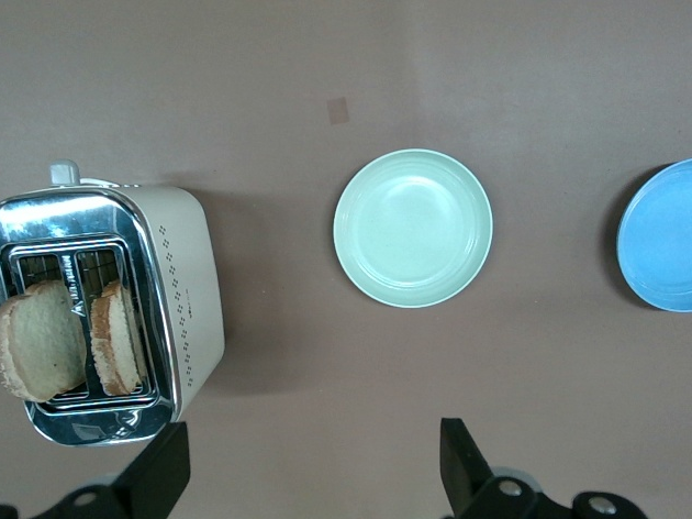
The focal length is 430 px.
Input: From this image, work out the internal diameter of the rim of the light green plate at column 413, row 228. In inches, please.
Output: about 7.3 inches
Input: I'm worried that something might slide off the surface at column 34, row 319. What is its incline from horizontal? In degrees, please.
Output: about 82 deg
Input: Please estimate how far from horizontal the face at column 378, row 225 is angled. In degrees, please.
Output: about 2 deg
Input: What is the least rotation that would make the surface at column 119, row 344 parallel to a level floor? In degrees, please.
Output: about 79 deg
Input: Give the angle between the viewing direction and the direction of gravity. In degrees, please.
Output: about 10 deg
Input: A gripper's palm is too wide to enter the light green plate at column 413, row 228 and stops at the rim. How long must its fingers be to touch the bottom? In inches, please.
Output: about 0.6 inches
